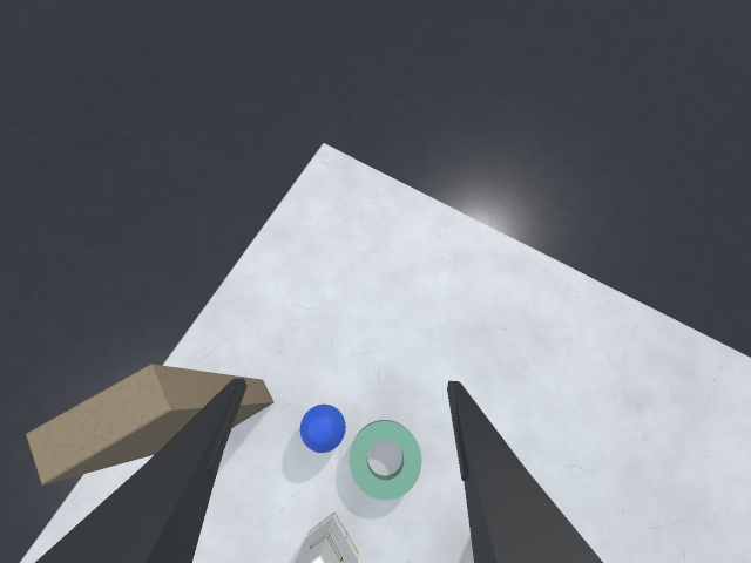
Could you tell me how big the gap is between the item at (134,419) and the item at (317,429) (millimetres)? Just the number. 34
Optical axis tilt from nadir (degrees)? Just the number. 17
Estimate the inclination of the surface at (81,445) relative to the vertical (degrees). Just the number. 90
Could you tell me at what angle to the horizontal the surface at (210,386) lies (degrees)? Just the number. 90
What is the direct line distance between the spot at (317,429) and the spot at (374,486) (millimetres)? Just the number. 70
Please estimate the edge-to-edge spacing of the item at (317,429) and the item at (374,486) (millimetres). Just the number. 9
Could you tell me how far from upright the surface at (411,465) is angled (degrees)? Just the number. 90
